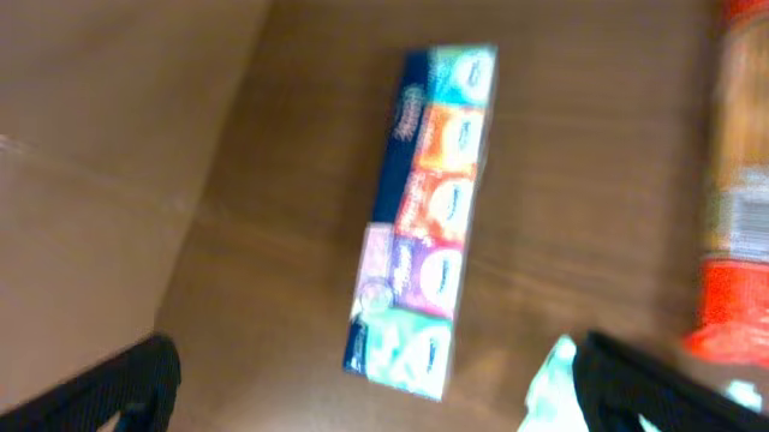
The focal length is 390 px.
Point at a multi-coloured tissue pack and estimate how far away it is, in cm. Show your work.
Location: (423, 216)
Edge pixels: (392, 387), (448, 46)
Size in the image = sqrt((448 - 392)^2 + (387 - 46)^2) = 346 px
Actual size: about 27.0 cm
Depth = focal length * actual size / size in the image = 390 * 27.0 / 346 = 30.4 cm
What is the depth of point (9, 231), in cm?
28.6
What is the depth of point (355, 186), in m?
0.386
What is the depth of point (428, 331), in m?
0.270
